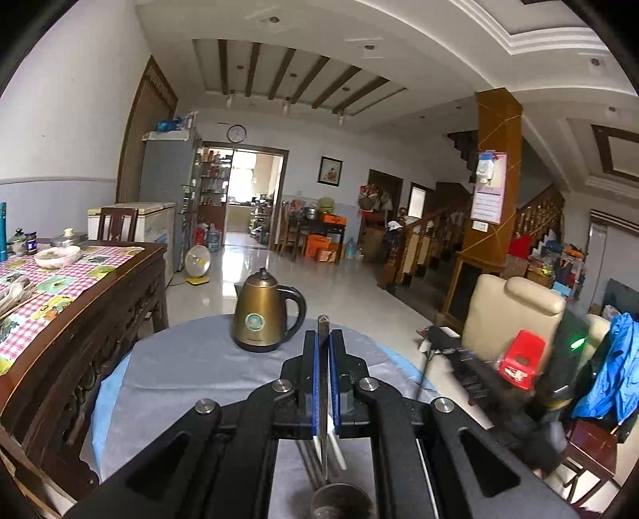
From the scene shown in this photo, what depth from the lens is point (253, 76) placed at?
8.224 ft

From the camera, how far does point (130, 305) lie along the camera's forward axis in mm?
580

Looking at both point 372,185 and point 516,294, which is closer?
point 516,294

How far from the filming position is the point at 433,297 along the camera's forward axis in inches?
110.86

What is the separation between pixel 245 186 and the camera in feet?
14.970

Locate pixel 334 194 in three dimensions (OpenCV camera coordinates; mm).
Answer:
(322, -1671, 4955)

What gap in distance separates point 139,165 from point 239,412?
10.774 feet

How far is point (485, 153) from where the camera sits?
1743mm

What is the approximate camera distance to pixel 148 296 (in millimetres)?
764

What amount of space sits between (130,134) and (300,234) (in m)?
3.414

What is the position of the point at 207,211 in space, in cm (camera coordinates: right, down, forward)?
(-213.2, -119.2, 426.0)

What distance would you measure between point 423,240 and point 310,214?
1.970 meters

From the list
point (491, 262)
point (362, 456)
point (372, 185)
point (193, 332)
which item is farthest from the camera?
point (372, 185)

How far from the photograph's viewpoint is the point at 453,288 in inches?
90.38

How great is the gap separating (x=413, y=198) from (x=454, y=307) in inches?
162.30

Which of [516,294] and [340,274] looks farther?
[340,274]

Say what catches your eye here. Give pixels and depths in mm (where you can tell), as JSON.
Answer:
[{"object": "beige chair", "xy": [515, 315], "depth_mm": 1369}, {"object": "red stool", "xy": [523, 359]}, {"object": "white spoon", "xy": [335, 451], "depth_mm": 388}, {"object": "dark carved wooden sideboard", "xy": [80, 303]}, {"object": "grey-clothed round table", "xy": [191, 371], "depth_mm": 526}, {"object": "brass-coloured kettle", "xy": [260, 315], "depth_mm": 669}]

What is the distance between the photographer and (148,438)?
0.980ft
